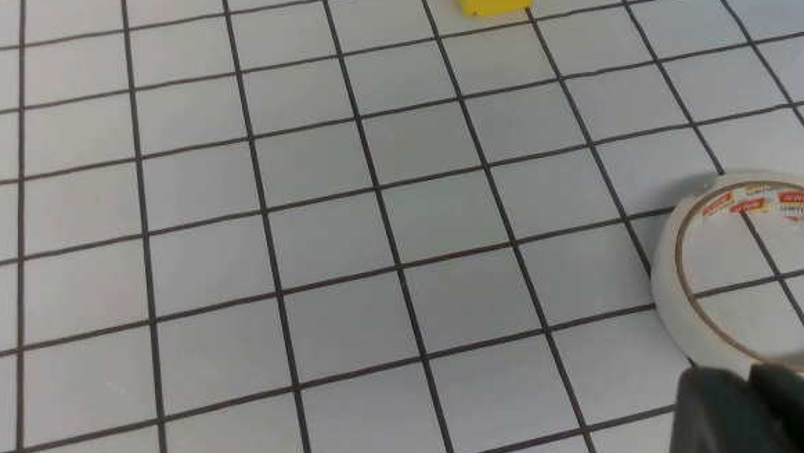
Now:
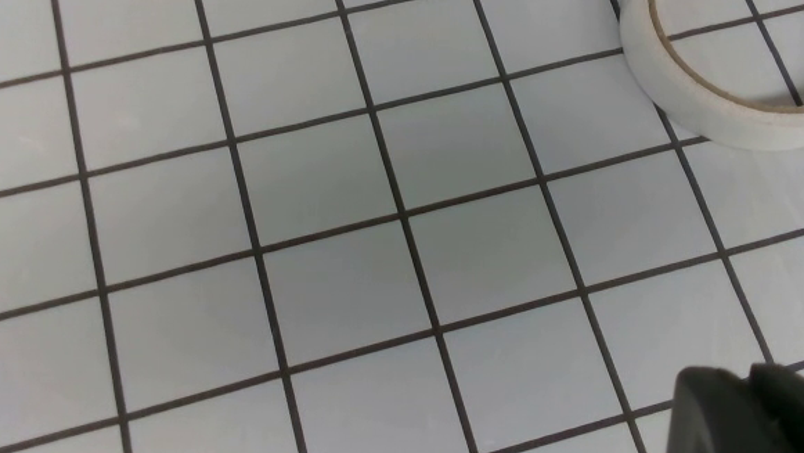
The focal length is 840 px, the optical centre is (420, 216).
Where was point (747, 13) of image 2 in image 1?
[769, 272]
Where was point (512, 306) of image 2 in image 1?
out of view
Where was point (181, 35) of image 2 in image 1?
[257, 289]
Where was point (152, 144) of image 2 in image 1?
[225, 391]
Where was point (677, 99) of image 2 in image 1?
[708, 355]
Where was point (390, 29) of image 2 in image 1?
[442, 284]
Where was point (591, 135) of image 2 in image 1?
[629, 386]
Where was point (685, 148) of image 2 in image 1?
hidden
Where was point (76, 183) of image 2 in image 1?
[155, 428]
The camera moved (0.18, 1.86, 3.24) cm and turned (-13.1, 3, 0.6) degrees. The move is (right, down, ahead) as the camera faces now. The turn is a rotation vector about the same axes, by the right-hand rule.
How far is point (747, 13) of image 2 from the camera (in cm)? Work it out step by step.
In image 1: (769, 272)
Lens distortion: small
With the camera's turn undone = (769, 272) rotated by (13.1, -3, -0.6) degrees = (722, 76)
Disparity in y = 76 - 13 = 63 px
Pixels from centre = 76 - 216 = -140 px
Depth = (focal length × move down - pixels from centre × move ahead) / disparity = (840 × 1.86 - (-140) × 3.24) / 63 = (1562.4 - (-453.6)) / 63 = 2016 / 63 = 32.0 cm
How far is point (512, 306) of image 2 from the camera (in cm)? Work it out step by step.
In image 1: out of view, so can't triangulate
Estimated depth ≈ 28.1 cm
